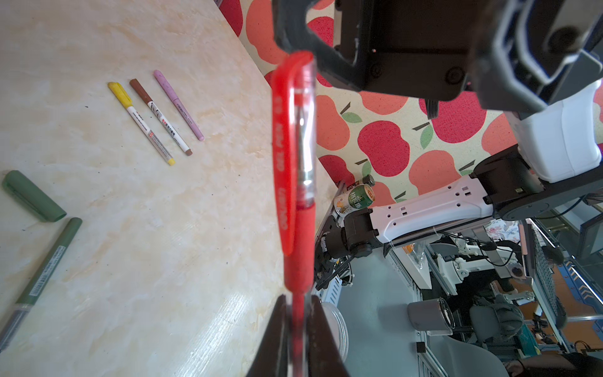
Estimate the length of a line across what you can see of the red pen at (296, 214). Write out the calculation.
True size ≈ 1.1 cm
Endpoints: (277, 214), (315, 214)
Apparent size = 315 − 277 = 38 px
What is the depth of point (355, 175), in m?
0.77
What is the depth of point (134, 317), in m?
0.24
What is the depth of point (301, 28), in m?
0.08
